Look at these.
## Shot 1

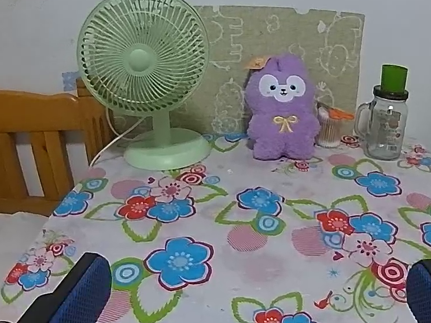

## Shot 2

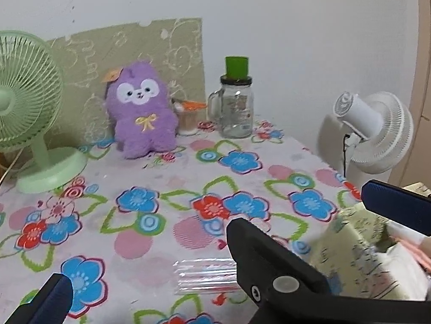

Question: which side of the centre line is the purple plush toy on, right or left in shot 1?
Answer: Right.

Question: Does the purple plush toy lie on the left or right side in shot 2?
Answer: Left.

